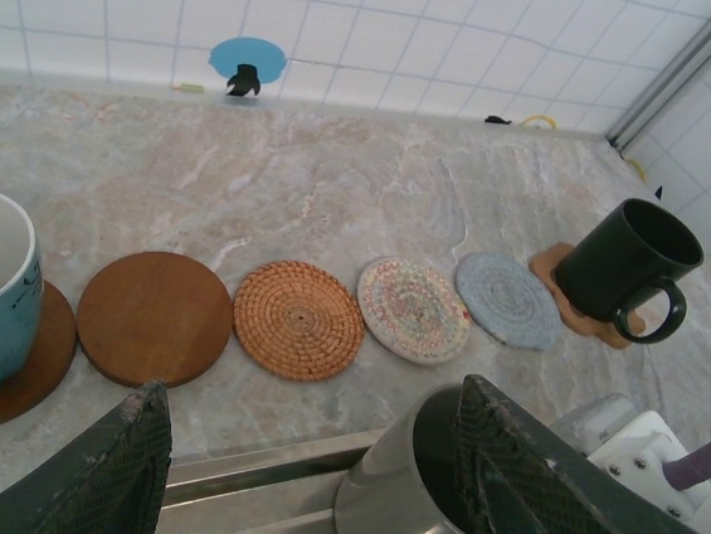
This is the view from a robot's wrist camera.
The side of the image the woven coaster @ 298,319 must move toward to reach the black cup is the right.
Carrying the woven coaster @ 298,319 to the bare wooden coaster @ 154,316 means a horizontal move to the left in the frame.
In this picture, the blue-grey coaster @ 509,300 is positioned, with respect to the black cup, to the left.
